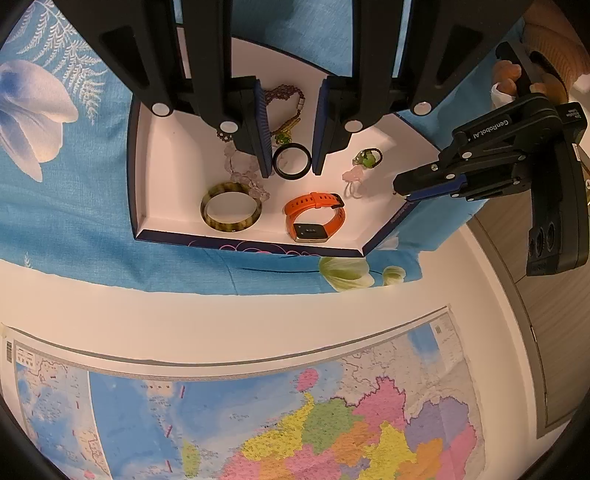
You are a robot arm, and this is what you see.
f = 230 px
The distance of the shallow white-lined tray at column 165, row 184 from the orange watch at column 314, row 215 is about 6.5 inches.
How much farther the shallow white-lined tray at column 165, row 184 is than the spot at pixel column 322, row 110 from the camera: 4.1 inches.
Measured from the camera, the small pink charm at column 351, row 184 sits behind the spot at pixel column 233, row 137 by 5.8 inches.
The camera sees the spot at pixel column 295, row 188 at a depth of 8.8 inches.
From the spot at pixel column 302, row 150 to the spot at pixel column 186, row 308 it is 9.3 inches.
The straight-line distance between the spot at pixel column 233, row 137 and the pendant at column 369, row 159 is 6.2 inches.
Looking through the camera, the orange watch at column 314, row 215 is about 10.3 inches away.
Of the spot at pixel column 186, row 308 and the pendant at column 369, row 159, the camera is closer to the pendant at column 369, row 159.
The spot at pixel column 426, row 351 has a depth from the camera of 14.6 inches.
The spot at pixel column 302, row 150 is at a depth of 4.8 inches.
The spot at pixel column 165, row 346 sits 8.0 inches from the camera.
